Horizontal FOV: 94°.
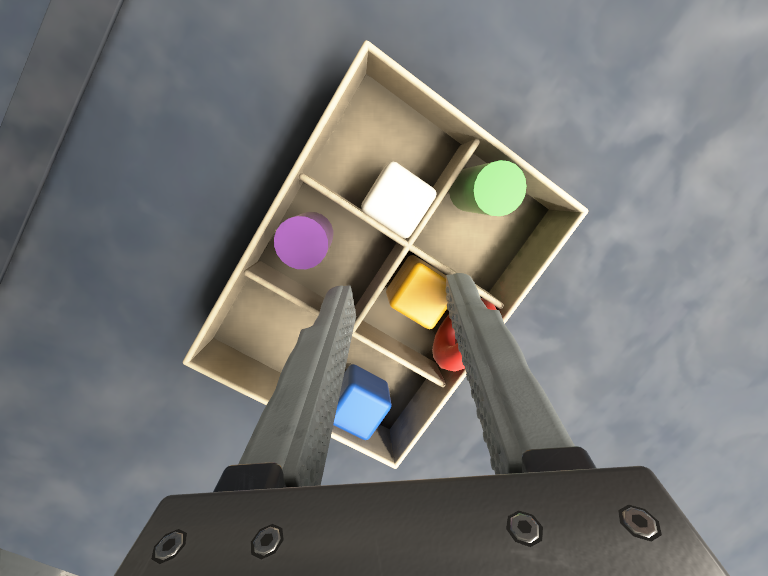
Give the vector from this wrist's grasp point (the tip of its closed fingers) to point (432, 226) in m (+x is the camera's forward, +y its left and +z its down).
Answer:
(0.021, -0.018, -0.036)

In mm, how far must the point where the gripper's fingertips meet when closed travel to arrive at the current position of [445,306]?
23

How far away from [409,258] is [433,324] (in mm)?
36

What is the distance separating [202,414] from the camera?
0.683ft

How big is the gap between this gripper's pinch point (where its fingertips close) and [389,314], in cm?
3.3

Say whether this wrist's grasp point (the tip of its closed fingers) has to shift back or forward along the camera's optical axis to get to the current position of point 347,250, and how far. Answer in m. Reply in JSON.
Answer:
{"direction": "forward", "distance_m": 0.020}

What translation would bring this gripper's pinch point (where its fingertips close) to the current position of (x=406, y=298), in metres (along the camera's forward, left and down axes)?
(0.002, -0.003, 0.001)

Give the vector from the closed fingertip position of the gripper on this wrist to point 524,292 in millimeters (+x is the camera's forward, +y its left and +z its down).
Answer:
(2, -59, -2)

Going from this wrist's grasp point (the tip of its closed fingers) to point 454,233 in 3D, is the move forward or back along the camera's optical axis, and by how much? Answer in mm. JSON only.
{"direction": "forward", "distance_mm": 22}

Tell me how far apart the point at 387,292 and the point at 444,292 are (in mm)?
31

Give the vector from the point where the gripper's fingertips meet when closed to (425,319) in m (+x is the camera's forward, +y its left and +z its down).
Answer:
(0.006, -0.013, 0.011)

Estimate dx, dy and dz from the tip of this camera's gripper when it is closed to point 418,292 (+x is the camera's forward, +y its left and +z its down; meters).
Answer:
(0.002, -0.009, -0.002)

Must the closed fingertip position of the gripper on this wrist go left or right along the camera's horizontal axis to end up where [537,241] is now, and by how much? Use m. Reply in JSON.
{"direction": "right", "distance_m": 0.071}

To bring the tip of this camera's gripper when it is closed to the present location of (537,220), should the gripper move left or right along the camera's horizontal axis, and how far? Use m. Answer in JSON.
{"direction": "right", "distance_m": 0.075}

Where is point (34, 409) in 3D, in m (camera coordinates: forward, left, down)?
(0.200, 0.194, 0.067)

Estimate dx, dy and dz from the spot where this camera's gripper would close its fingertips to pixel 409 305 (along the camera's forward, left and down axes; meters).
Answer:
(0.003, -0.005, 0.005)

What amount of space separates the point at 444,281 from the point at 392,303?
0.088 feet

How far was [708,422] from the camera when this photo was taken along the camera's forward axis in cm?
23.7

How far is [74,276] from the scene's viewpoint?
18.3 cm

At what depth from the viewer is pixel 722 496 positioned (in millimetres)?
254
